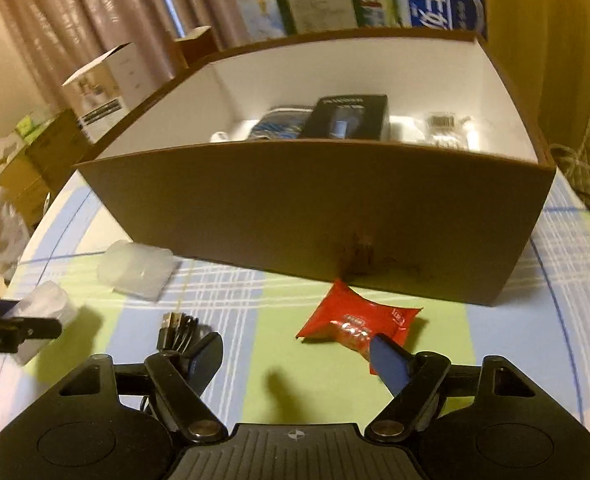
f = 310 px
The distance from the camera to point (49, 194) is 92 centimetres.
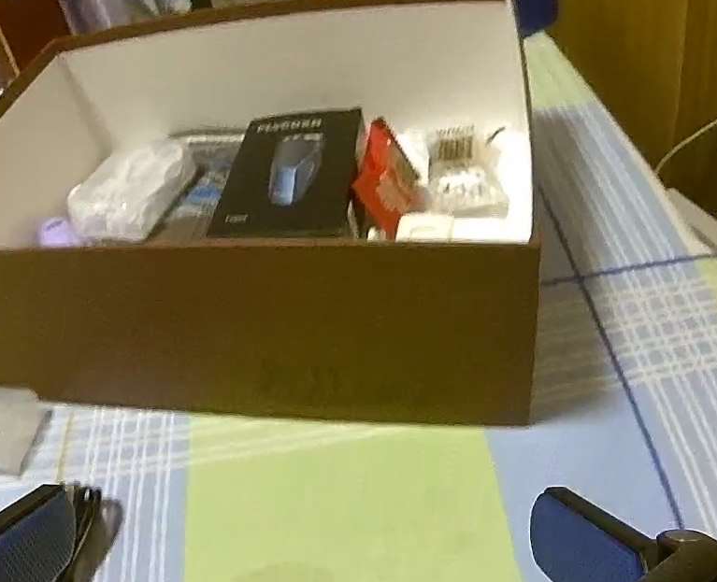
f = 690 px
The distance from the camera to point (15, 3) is 54 centimetres.
